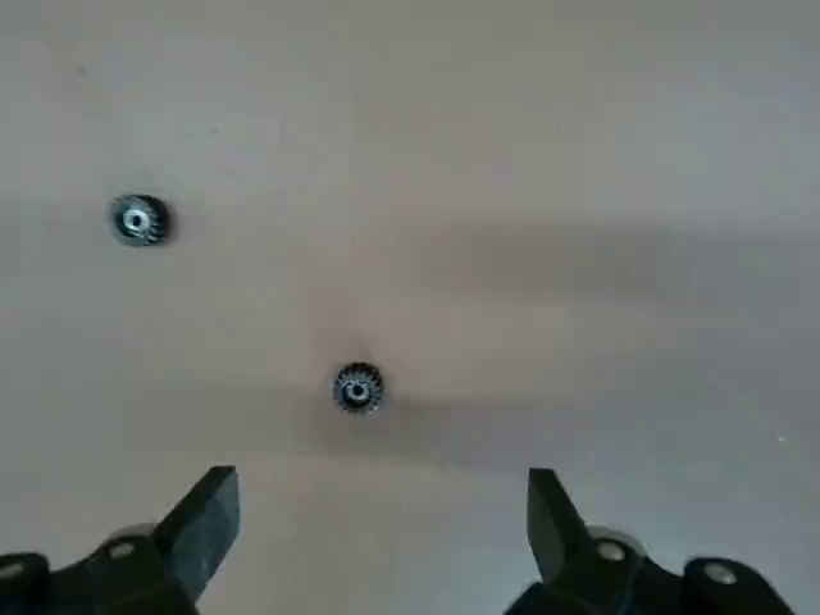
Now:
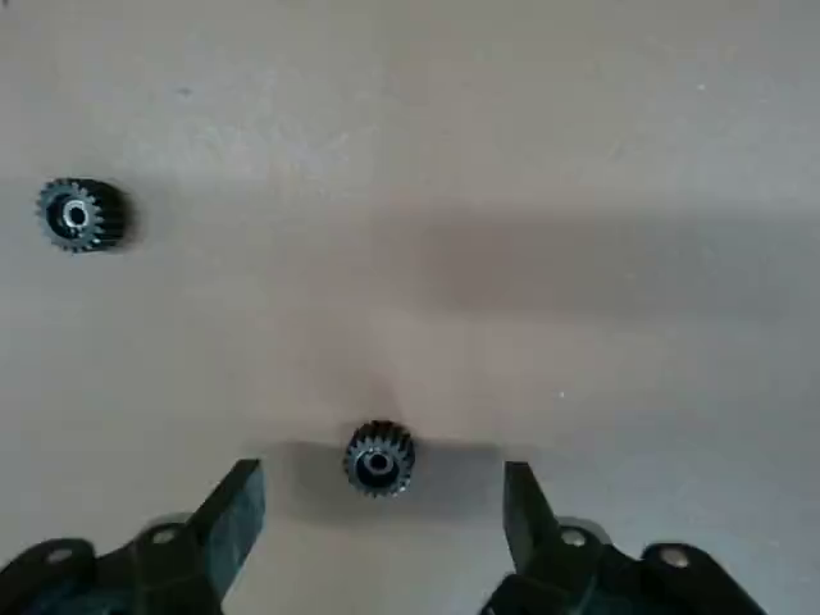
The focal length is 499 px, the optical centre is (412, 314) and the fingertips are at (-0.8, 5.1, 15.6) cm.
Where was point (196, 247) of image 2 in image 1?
[222, 244]
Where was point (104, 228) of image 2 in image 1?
[157, 230]
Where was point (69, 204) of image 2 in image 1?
[131, 213]
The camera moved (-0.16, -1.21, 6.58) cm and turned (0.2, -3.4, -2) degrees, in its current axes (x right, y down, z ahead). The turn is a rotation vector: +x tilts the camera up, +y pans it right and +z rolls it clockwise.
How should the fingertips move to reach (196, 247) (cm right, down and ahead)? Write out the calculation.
In image 1: (222, 244)
Lens distortion: small
Corrected for the turn = (222, 244) rotated by (-0.2, 3.4, 2) degrees = (258, 241)
Disparity in x = 258 - 196 = 62 px
Pixels from centre = 258 - 412 = -154 px
Depth = (focal length * move right - pixels from centre * move ahead) / disparity = (499 * (-0.16) - (-154) * 6.58) / 62 = (-79.84 - (-1013.32)) / 62 = 933.48 / 62 = 15.1 cm
Right of the camera = (x - centre x) * depth / focal length = (196 - 412) * 15.1 / 499 = -6.5 cm
Down from the camera = (y - centre y) * depth / focal length = (247 - 314) * 15.1 / 499 = -2.0 cm
Offset = (right, down, depth) - fingertips = (-6.5, -2.0, 15.1) - (-0.8, 5.1, 15.6) = (-5.7, -7.1, -0.5) cm
Between the fingers? no
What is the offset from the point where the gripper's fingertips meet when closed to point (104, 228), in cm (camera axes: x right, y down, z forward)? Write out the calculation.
In image 1: (157, 230)
Lens distortion: small
Corrected for the turn = (157, 230) rotated by (-0.2, 3.4, 2) degrees = (196, 226)
Disparity in x = 196 - 104 = 92 px
Pixels from centre = 196 - 412 = -216 px
Depth = (focal length * move right - pixels from centre * move ahead) / disparity = (499 * (-0.16) - (-216) * 6.58) / 92 = (-79.84 - (-1421.28)) / 92 = 1341.44 / 92 = 14.6 cm
Right of the camera = (x - centre x) * depth / focal length = (104 - 412) * 14.6 / 499 = -9.0 cm
Down from the camera = (y - centre y) * depth / focal length = (228 - 314) * 14.6 / 499 = -2.5 cm
Offset = (right, down, depth) - fingertips = (-9.0, -2.5, 14.6) - (-0.8, 5.1, 15.6) = (-8.2, -7.6, -1.0) cm
Between the fingers? no
